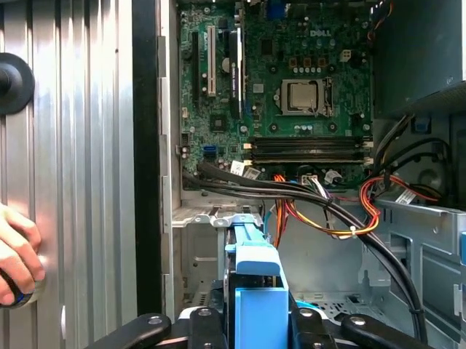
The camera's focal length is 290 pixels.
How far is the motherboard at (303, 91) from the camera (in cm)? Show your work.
Real size: about 24.4 cm
Edge pixels: (180, 91), (370, 91)
Size in pixels = 370 - 180 = 190 px
Distance from the camera = focal length * real size / size in pixels = 290 * 24.4 / 190 = 37.2 cm
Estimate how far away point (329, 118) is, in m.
0.368
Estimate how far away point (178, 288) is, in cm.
34.9
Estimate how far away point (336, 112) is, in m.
0.368
